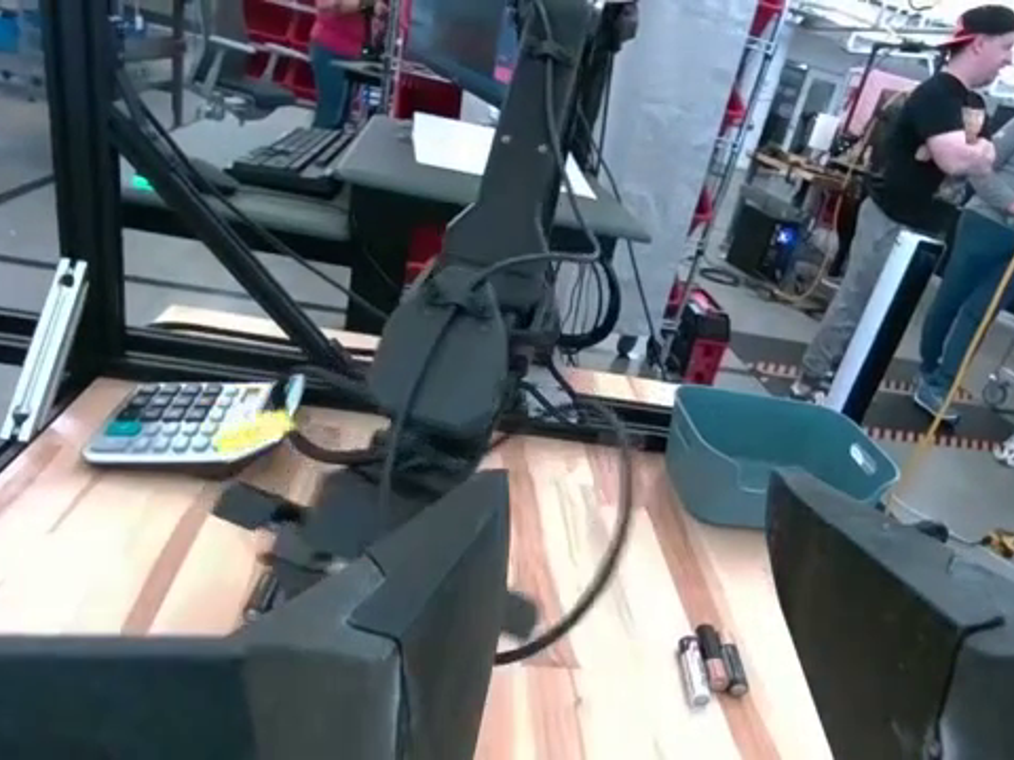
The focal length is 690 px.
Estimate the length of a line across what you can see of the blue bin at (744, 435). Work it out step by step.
Actual size ≈ 21.3 cm
Edge pixels: (668, 449), (892, 485)
Apparent size = √((892 − 668)² + (485 − 449)²) = 227 px
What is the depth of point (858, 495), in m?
0.67
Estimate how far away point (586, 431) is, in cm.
71.0
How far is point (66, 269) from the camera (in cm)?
55.2
